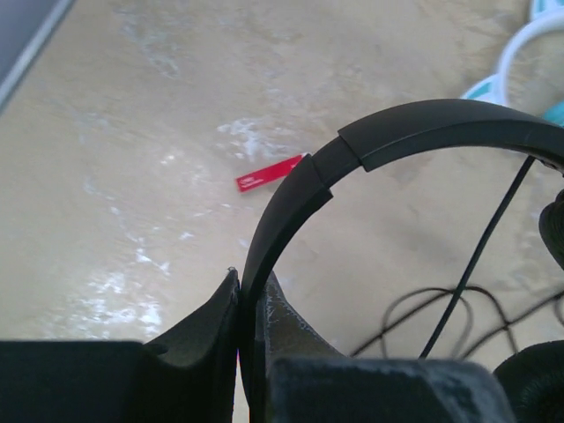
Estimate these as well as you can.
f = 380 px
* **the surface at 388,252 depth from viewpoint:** 40.8 cm
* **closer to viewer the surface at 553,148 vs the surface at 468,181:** the surface at 553,148
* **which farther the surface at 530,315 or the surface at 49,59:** the surface at 530,315
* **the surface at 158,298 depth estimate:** 38.3 cm
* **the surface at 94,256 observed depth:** 37.6 cm
